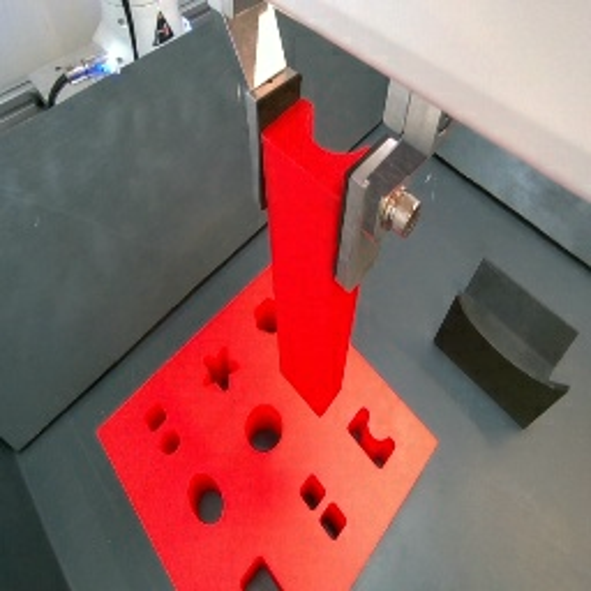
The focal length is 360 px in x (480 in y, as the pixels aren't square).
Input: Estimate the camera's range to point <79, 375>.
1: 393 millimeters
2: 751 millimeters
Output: 1
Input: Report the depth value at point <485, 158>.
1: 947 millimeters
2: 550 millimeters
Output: 2
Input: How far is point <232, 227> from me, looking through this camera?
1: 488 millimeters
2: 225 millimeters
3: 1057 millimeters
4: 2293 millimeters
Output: 1
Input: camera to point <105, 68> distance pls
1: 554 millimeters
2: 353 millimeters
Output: 1
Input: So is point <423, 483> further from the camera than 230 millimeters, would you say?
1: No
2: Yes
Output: 2
